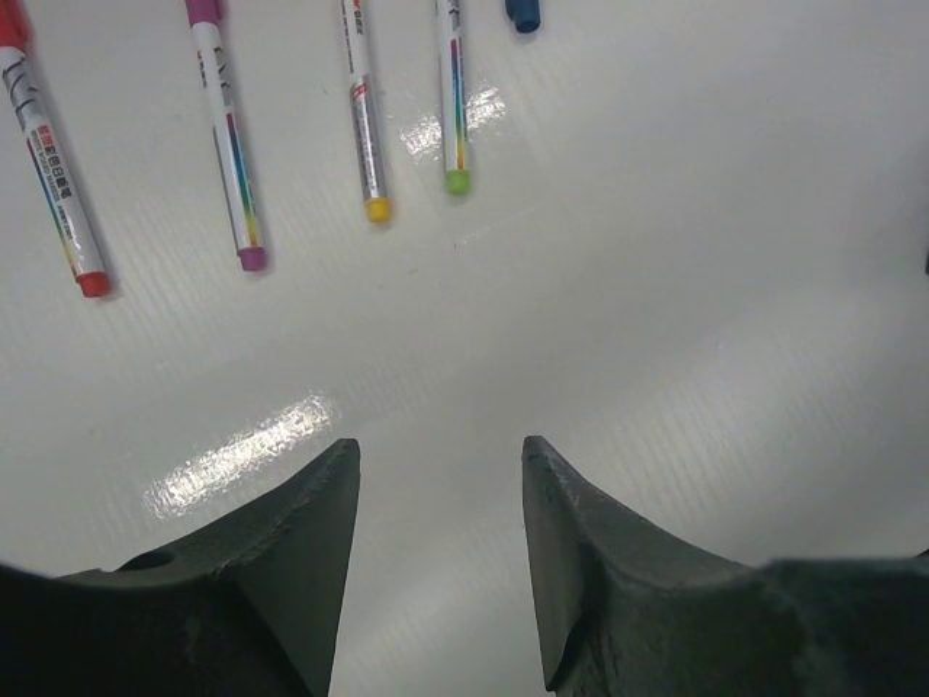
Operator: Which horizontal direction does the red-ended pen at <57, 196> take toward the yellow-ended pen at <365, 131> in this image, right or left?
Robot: right
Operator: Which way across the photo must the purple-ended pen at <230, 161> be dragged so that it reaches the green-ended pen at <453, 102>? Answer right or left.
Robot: right
